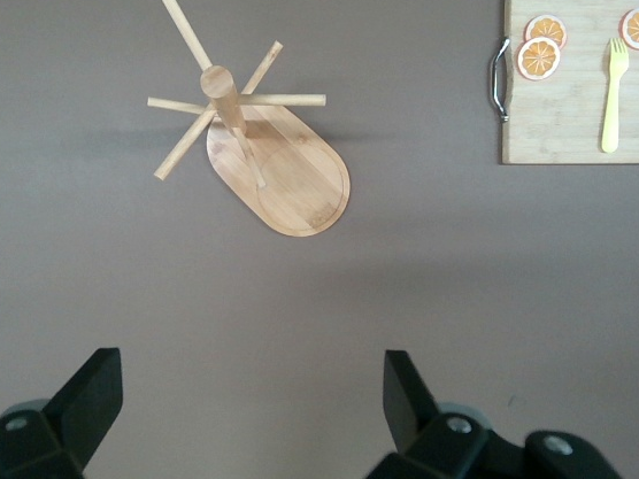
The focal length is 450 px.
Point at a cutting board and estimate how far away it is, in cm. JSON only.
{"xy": [556, 111], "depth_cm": 61.8}
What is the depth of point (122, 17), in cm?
59.9
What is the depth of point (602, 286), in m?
0.653
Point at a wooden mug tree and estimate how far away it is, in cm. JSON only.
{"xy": [270, 157], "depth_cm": 60.7}
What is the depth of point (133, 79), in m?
0.604
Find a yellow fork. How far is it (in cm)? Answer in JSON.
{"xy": [617, 51], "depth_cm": 61.3}
